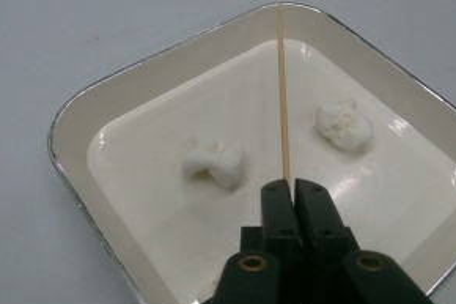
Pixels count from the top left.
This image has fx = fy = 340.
### Depth reading at the white marshmallow at pixel 345,128 in mm?
150 mm from the camera.

### Width across the white marshmallow at pixel 345,128, please. Report lengths in mm.
About 17 mm across.

### What's the distance to the shallow white tray at pixel 422,188 from the camera position in mm?
I'd estimate 151 mm.

